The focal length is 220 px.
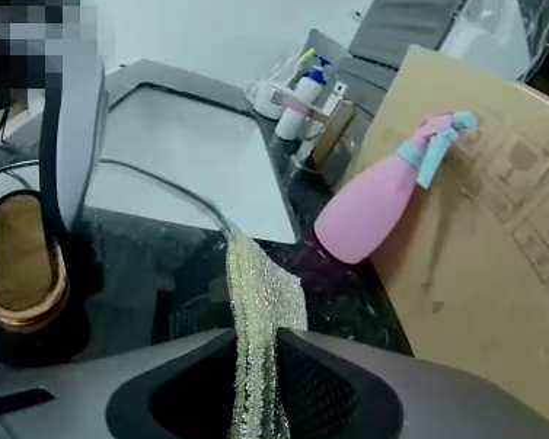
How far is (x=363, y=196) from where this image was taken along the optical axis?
0.244 meters

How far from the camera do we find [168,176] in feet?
0.819

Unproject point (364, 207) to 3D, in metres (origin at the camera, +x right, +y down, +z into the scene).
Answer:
(0.103, -0.014, 0.240)

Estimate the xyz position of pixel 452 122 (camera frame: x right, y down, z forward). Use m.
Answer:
(0.156, -0.084, 0.154)

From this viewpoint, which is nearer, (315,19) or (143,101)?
(143,101)

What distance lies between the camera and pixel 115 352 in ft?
0.343

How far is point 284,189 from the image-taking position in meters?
0.343

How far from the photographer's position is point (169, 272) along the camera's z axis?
0.533ft

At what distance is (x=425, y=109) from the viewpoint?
223mm

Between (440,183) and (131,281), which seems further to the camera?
(440,183)

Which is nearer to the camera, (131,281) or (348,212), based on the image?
(131,281)

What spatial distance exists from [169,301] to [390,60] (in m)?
0.874

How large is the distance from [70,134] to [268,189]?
280mm

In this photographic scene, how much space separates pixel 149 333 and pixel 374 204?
241 millimetres

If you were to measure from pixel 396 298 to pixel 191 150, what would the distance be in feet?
1.165

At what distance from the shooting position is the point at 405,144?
215 mm

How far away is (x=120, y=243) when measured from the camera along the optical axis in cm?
15.7
